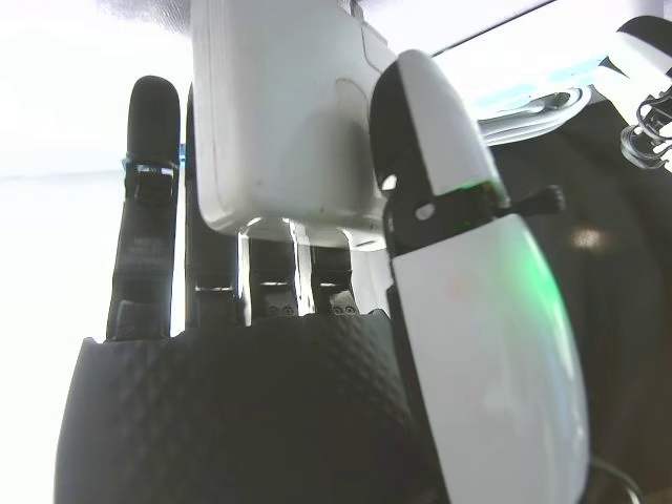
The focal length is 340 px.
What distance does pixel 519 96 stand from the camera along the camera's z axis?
0.675 ft

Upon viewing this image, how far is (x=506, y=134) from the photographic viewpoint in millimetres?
314
